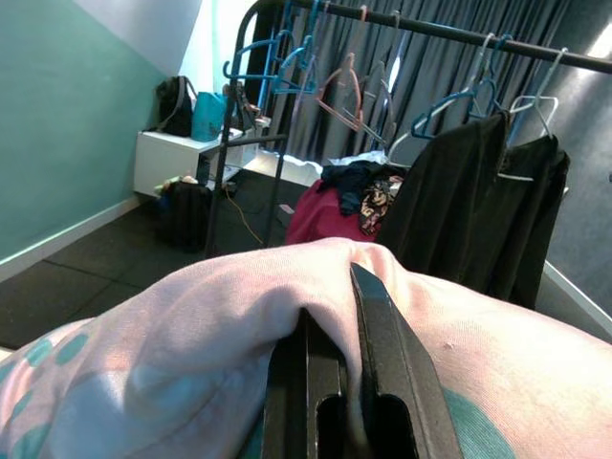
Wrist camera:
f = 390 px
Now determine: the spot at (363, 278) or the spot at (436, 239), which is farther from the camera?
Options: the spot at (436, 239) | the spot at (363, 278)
the spot at (436, 239)
